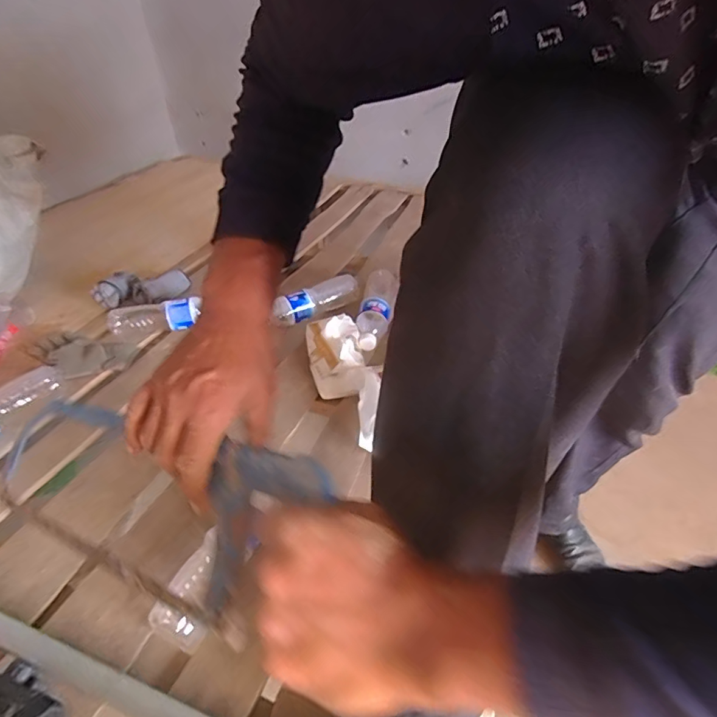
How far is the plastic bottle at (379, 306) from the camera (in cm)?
96.3
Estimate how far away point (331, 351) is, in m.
0.812
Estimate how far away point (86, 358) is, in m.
0.920
